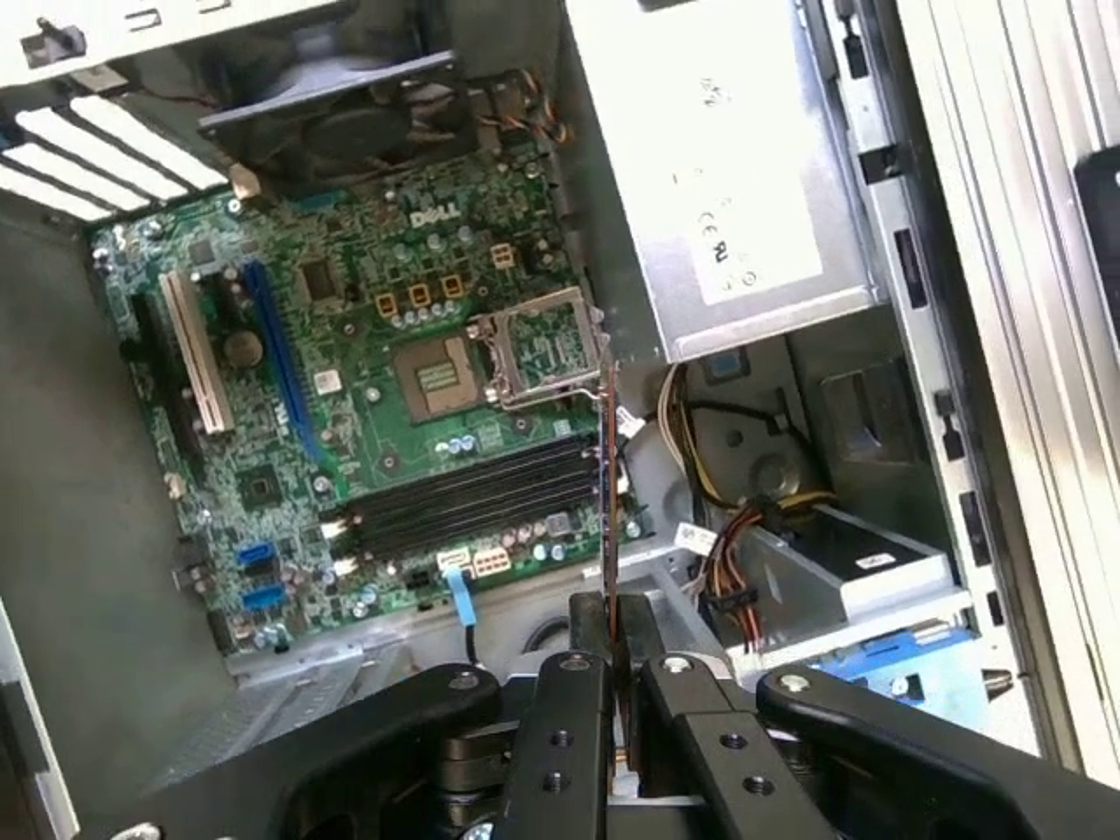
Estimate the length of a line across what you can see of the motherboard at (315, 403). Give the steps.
Actual span ≈ 24.7 cm
Opposite edges: (157, 446), (596, 328)
Span in the image = √((596 − 157)² + (446 − 328)²) = 455 px
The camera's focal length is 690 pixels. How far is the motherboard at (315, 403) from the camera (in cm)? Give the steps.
Depth = focal length × actual span ÷ span in the image = 690 × 24.7 ÷ 455 = 37.5 cm
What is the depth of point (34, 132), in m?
0.27
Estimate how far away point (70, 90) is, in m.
0.23
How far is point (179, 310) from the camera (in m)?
0.36
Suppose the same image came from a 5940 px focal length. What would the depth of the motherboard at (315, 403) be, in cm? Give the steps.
Depth = focal length × actual span ÷ span in the image = 5940 × 24.7 ÷ 455 = 322.5 cm
